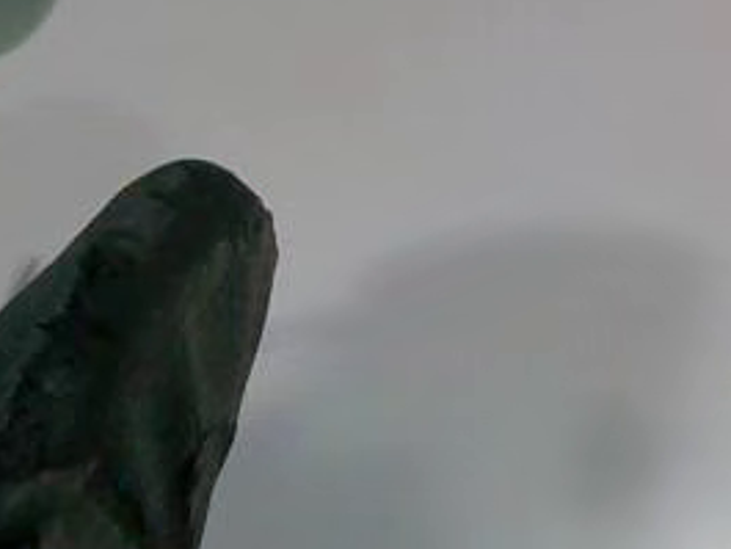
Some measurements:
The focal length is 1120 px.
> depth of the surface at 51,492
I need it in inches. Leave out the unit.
3
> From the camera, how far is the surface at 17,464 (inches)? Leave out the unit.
3
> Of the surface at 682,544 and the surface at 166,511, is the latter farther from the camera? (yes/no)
No
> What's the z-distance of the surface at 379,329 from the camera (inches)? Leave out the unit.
12
